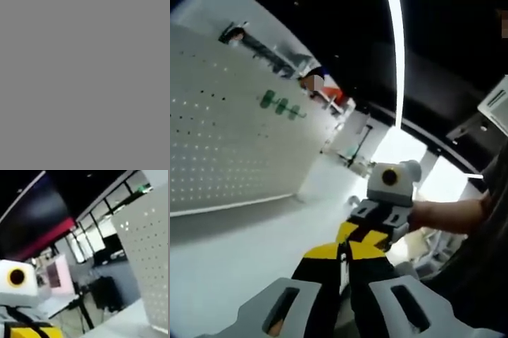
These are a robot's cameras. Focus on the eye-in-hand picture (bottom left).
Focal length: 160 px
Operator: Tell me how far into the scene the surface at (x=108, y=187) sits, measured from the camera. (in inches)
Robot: Estimated at 165.9 in.
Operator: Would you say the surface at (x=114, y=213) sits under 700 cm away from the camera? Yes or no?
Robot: Yes
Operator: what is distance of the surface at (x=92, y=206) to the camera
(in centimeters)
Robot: The camera is 519.5 cm from the surface at (x=92, y=206).
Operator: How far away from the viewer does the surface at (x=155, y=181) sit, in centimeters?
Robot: I'd estimate 245.0 cm.
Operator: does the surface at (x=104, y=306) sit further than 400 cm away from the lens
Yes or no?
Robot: No
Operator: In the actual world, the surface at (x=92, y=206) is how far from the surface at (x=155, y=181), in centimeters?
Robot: Looks like 291.1 cm.
